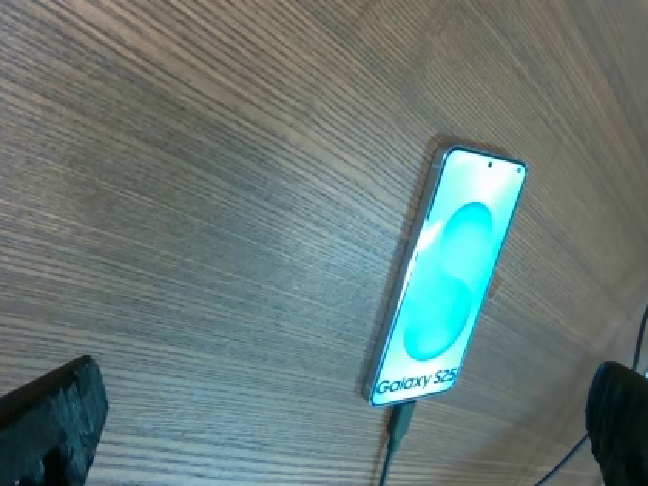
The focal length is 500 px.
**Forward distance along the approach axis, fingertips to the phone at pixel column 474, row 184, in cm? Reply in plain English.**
Along where the gripper points, the separation between its tips and the phone at pixel column 474, row 184 is 16.6 cm.

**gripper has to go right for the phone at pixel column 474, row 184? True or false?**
True.

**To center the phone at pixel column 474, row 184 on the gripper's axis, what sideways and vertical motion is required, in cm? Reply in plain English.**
The sideways and vertical offset from the gripper's axis to the phone at pixel column 474, row 184 is 6.2 cm right and 2.9 cm down.

